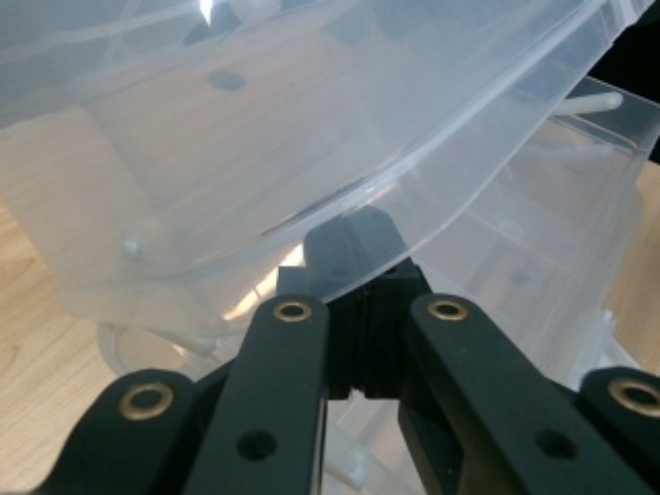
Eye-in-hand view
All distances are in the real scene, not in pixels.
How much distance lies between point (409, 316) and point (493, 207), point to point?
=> About 397 millimetres
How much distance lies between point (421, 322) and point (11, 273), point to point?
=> About 356 millimetres
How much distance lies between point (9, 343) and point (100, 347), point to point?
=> About 60 millimetres
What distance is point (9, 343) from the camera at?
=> About 289 millimetres
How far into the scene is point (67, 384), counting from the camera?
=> About 278 millimetres
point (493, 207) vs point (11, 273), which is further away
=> Point (493, 207)
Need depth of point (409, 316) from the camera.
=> About 78 millimetres
